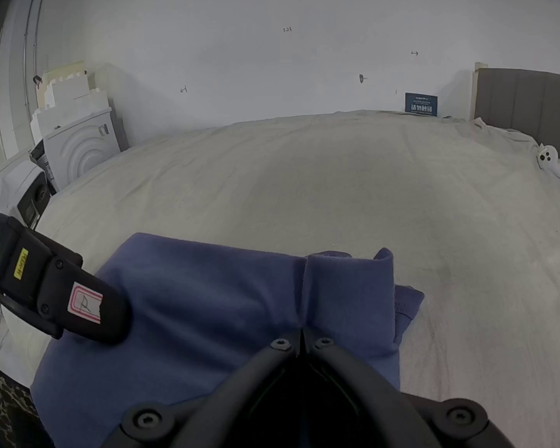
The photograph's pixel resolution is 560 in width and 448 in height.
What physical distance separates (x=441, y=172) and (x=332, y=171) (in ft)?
0.56

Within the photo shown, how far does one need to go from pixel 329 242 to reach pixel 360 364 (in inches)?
5.14

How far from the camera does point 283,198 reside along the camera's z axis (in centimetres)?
26.4

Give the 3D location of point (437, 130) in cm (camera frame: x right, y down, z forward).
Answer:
(42.1, -26.4, 46.0)

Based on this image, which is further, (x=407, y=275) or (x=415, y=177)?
(x=415, y=177)

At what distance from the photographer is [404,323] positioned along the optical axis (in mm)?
108

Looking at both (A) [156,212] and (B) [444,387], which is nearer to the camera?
(B) [444,387]

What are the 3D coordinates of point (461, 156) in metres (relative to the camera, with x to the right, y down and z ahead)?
(0.335, -0.133, 0.306)

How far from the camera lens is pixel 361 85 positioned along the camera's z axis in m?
0.88

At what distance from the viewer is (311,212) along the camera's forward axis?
230 millimetres

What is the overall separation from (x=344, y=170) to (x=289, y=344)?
0.27 metres

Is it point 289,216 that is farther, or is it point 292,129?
point 292,129

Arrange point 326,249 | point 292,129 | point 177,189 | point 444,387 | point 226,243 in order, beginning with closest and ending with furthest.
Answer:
point 444,387 → point 326,249 → point 226,243 → point 177,189 → point 292,129

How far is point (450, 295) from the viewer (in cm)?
11.8

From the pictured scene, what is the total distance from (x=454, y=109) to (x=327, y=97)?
2.216 ft

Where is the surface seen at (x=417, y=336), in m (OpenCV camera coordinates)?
(0.082, 0.069, 0.104)

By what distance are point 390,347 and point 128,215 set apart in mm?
379

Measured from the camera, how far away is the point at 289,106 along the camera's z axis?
1.02m

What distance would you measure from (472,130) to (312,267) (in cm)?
75.8

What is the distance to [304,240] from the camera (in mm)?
196

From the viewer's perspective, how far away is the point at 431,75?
738mm

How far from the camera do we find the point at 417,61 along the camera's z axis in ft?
2.37

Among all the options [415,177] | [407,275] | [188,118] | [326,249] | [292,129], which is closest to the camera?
[407,275]
